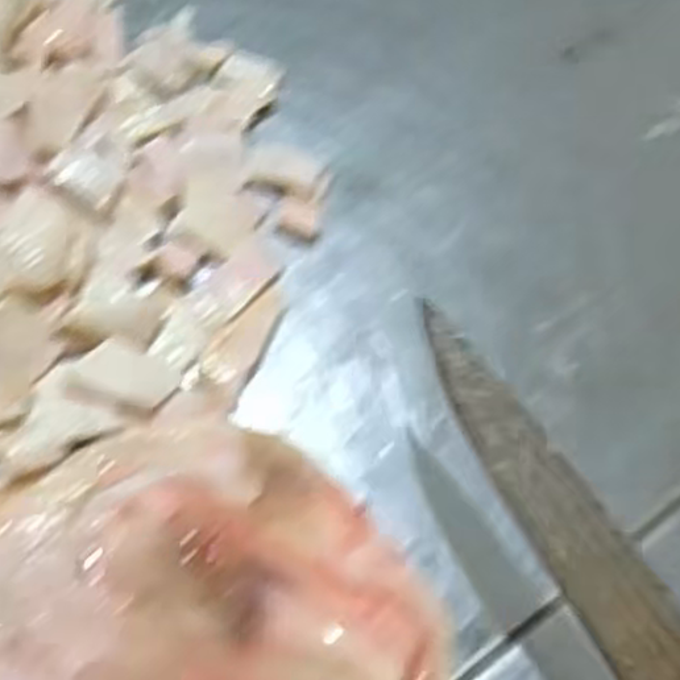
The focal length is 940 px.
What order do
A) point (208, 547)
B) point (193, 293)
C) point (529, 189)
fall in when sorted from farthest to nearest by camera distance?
point (529, 189) > point (193, 293) > point (208, 547)

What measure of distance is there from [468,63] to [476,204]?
10.9 centimetres

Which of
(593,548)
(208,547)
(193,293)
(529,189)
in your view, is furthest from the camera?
(529,189)

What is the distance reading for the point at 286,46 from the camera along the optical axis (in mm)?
631

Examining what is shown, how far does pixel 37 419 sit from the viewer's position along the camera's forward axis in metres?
0.487

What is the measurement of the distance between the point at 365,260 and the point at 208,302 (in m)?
0.103

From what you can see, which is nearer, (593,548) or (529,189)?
(593,548)

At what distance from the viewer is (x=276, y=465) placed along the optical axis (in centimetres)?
51.3

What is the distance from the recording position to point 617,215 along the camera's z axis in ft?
2.047

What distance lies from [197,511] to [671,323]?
0.301 m

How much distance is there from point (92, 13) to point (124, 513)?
331 millimetres

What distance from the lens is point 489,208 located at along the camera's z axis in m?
0.613

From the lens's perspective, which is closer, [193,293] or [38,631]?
[38,631]

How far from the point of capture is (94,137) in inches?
21.65

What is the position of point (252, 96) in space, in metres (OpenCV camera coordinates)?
(-0.056, -0.157, 0.595)

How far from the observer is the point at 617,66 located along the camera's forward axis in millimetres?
660

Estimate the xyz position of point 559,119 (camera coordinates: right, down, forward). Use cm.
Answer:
(14.0, -14.7, 64.0)

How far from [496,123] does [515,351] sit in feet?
0.520

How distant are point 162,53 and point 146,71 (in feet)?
0.068

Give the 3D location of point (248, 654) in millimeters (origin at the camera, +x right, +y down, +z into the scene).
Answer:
(-47, 148, 480)

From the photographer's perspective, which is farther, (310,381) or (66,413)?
(310,381)

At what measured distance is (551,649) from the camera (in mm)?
510

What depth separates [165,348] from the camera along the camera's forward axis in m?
0.527
